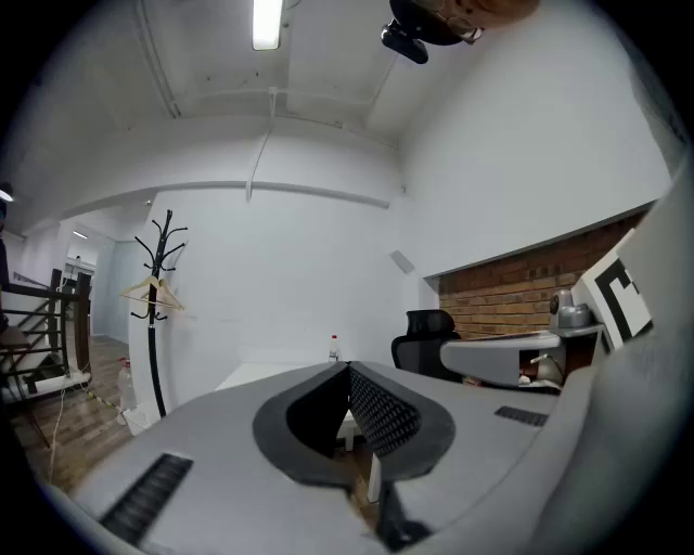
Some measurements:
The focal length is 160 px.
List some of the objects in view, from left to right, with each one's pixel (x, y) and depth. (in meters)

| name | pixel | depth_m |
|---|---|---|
| large clear plastic bottle | [334, 353] | 1.030 |
| black office chair | [418, 351] | 0.854 |

